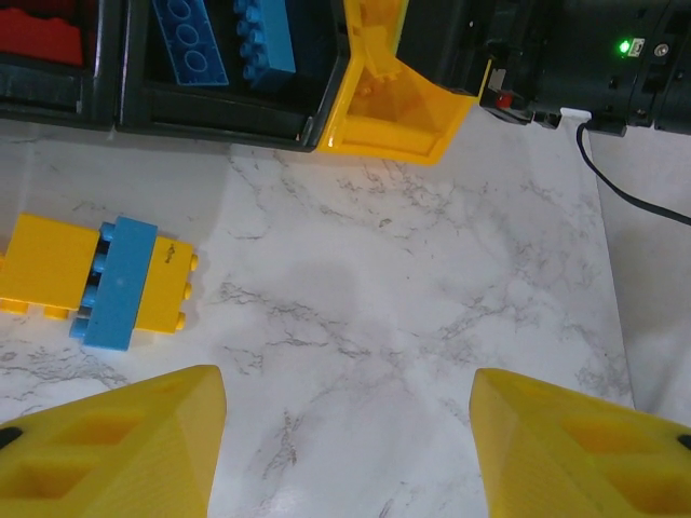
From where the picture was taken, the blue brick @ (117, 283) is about 20.1 cm away.
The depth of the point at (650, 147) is 57.8 cm.
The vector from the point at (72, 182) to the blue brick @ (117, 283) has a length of 6.7 cm.
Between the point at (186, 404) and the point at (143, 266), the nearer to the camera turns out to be the point at (186, 404).
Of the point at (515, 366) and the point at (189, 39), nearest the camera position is the point at (189, 39).
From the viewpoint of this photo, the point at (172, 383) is 8.2 cm away.
